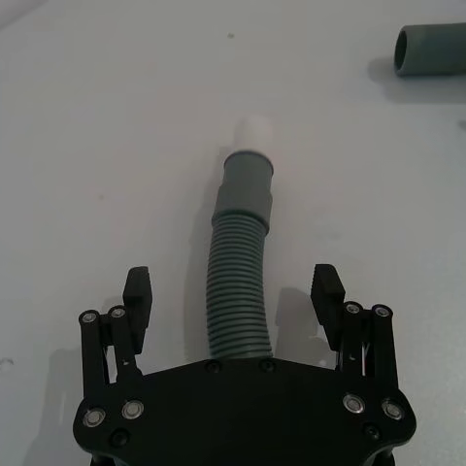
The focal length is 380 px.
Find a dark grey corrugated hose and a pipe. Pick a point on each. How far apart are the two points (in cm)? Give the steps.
Dark grey corrugated hose: pixel (235, 296), depth ~ 16.5 cm
Pipe: pixel (462, 48), depth ~ 25.1 cm
Offset across the image ~ 21.6 cm
Depth offset = 25.1 - 16.5 = 8.6 cm
Total distance = sqrt(offset across the image**2 + depth offset**2) = sqrt(21.6**2 + 8.6**2) = 23.2 cm
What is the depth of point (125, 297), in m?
0.156
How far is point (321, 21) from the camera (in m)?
0.322
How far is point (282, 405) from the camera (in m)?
0.102
